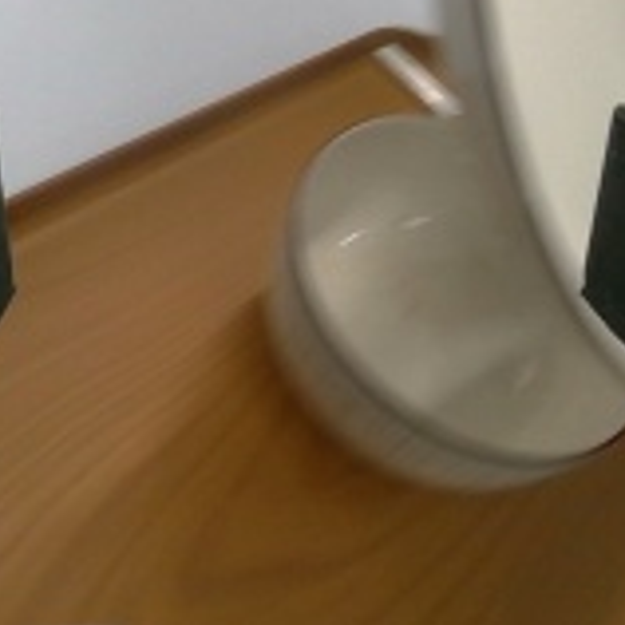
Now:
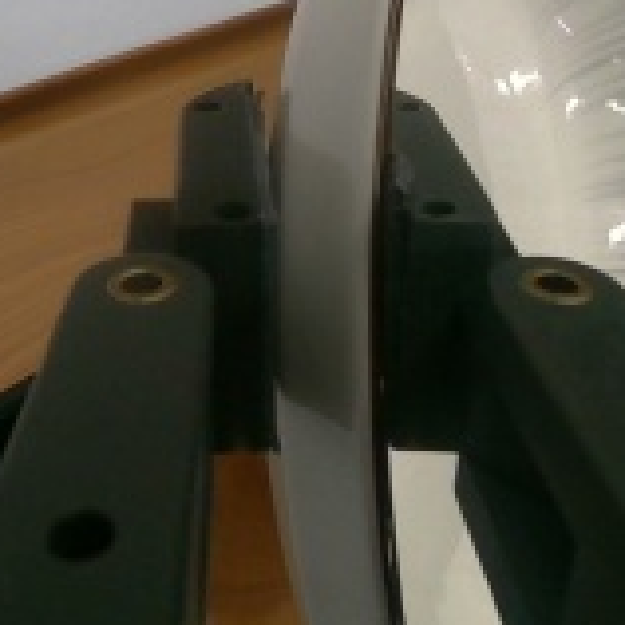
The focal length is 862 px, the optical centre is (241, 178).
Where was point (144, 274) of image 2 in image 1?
on the gripper
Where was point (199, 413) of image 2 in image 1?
on the gripper
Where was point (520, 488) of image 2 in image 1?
on the gripper
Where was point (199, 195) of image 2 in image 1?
on the gripper
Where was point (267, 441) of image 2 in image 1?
on the gripper
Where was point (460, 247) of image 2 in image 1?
on the gripper
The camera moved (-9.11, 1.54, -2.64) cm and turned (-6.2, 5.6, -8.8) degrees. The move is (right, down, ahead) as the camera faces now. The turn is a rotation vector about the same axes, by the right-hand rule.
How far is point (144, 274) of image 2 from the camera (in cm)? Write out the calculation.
In image 1: it moves with the camera, so can't triangulate
Depth by eye ≈ 7.9 cm
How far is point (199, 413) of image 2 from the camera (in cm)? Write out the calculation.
In image 1: it moves with the camera, so can't triangulate
Depth by eye ≈ 6.2 cm
